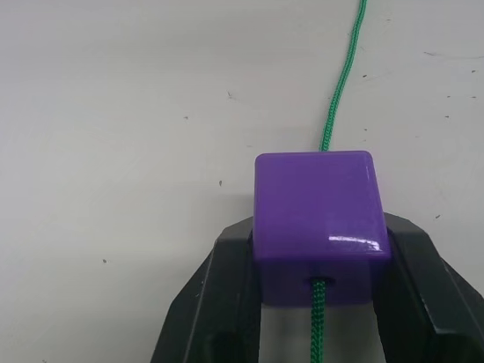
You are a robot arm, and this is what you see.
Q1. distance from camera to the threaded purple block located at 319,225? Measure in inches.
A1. 3.0 inches.

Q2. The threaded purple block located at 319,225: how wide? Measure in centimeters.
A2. Just about 2.9 centimeters.

